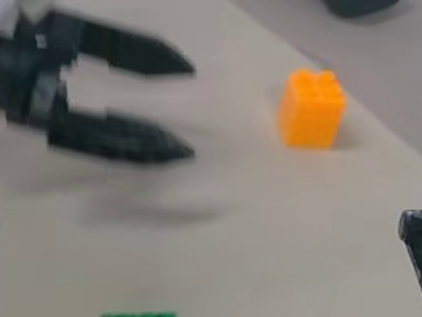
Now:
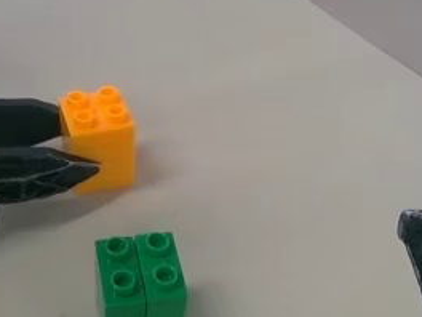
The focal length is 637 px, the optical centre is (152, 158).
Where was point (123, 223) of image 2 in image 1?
[129, 292]
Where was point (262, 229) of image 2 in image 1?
[265, 312]
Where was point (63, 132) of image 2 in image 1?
moved
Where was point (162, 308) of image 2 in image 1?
out of view
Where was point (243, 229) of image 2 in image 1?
[246, 310]
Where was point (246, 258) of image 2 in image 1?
out of view
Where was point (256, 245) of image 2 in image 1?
out of view
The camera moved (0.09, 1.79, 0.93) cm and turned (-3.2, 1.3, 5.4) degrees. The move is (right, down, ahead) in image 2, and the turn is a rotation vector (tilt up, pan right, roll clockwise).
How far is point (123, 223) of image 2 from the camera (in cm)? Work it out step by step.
In image 1: (129, 292)
Lens distortion: small
Corrected for the turn = (129, 292) rotated by (3.2, -1.3, -5.4) degrees = (126, 258)
Shift in y = 258 - 223 = 35 px
Pixels from centre = 258 - 158 = 100 px
Depth = (focal length · move down - pixels from centre · move ahead) / shift = (637 · 1.79 - 100 · 0.93) / 35 = (1140.23 - 93) / 35 = 1047.23 / 35 = 29.9 cm
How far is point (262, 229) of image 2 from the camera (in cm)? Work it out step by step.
In image 1: (265, 312)
Lens distortion: small
Corrected for the turn = (265, 312) rotated by (3.2, -1.3, -5.4) degrees = (261, 264)
Shift in y = 264 - 229 = 35 px
Pixels from centre = 264 - 158 = 106 px
Depth = (focal length · move down - pixels from centre · move ahead) / shift = (637 · 1.79 - 106 · 0.93) / 35 = (1140.23 - 98.58) / 35 = 1041.65 / 35 = 29.8 cm
